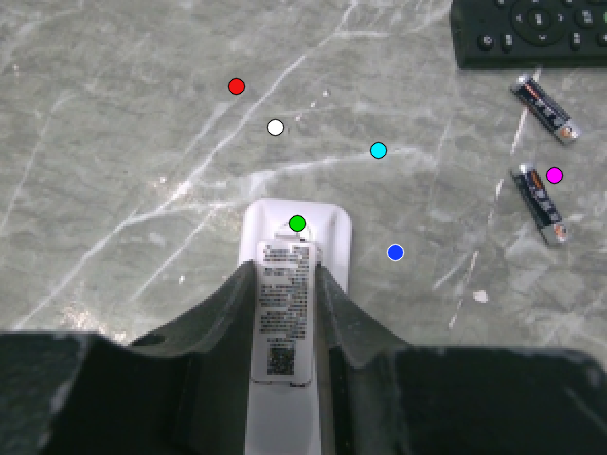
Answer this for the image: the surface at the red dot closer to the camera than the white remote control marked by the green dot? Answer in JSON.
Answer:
{"result": false}
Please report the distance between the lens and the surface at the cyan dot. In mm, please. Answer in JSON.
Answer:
{"result_mm": 190}
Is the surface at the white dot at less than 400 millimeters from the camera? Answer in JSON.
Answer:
{"result": true}
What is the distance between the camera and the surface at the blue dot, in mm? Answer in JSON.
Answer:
{"result_mm": 181}
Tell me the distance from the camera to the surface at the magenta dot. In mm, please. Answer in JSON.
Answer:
{"result_mm": 190}
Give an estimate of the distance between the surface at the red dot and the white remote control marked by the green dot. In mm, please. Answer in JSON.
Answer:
{"result_mm": 85}
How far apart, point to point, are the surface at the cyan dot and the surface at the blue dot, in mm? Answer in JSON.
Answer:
{"result_mm": 53}
